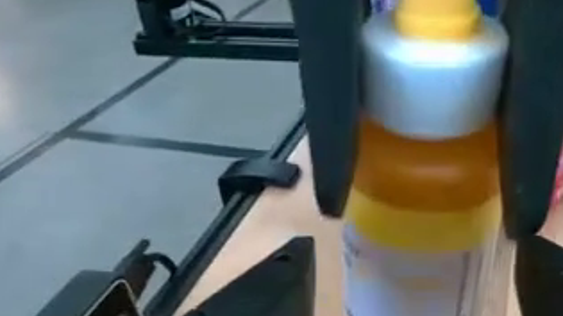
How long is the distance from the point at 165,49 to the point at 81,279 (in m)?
0.463

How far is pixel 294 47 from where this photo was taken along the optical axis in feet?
2.178

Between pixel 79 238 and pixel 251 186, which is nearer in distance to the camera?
pixel 251 186

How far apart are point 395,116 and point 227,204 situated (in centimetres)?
34.7

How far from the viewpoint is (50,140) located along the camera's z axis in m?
2.498

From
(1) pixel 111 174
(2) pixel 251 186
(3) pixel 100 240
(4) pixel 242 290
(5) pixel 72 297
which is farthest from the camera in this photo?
(1) pixel 111 174

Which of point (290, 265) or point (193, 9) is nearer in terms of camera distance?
point (290, 265)

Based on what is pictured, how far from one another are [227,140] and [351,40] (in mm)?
2235

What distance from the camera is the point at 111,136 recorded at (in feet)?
8.053

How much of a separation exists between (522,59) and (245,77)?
2823 millimetres

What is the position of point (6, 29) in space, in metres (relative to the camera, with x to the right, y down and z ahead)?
(-1.743, -0.826, 3.960)

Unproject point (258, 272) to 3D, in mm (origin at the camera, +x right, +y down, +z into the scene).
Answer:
(-3, 17, 89)

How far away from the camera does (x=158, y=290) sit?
361mm

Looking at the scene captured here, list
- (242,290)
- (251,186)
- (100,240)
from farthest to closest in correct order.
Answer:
(100,240)
(251,186)
(242,290)

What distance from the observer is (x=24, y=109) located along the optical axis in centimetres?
277.9

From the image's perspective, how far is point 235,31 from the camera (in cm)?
72.3

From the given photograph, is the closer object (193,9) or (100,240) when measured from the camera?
(193,9)

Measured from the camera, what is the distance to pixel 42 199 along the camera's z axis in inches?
83.00

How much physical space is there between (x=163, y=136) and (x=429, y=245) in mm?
2357

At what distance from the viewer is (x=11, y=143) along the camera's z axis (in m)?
2.492

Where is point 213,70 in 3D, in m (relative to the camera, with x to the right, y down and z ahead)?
(-0.330, -0.442, 2.992)

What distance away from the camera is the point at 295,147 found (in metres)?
0.498

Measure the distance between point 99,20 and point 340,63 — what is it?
4.109m
